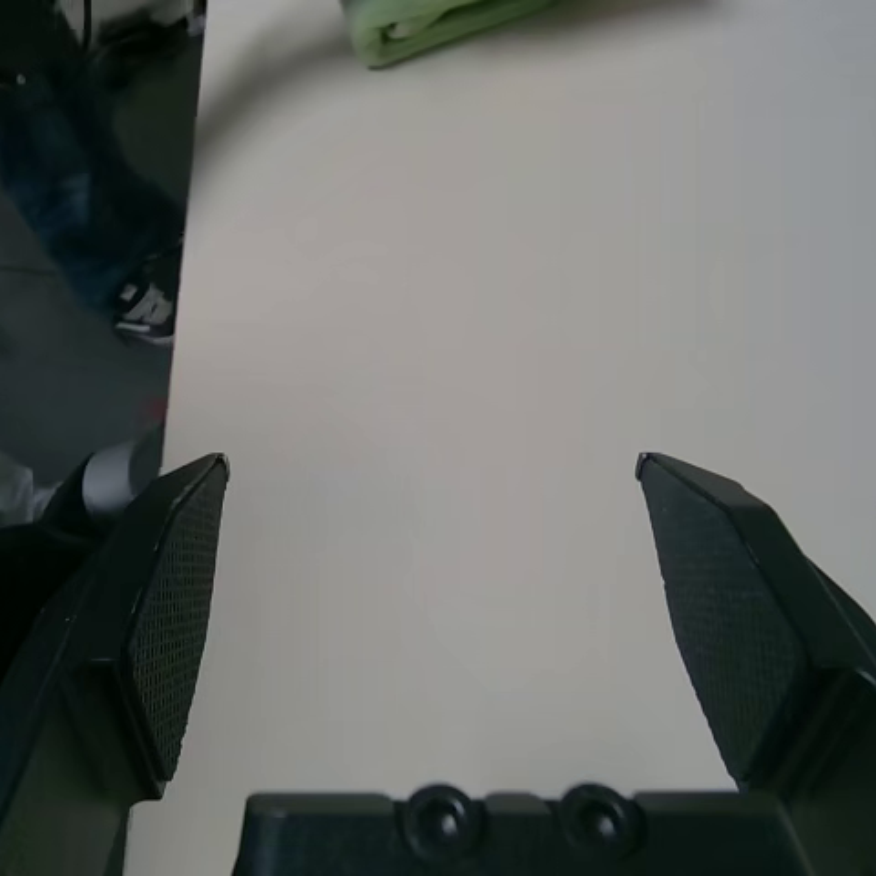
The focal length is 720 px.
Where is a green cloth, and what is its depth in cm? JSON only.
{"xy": [393, 31], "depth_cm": 45.2}
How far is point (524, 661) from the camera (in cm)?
25.4
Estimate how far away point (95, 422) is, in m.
1.441
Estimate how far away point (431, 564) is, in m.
0.284
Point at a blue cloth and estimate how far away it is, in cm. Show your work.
Location: (104, 223)
Edge pixels: (20, 213), (119, 145)
Size in pixels = sqrt((119 - 20)^2 + (213 - 145)^2) = 120 px
Physical size: about 20.9 cm
Depth = focal length * physical size / size in pixels = 720 * 20.9 / 120 = 125.4 cm
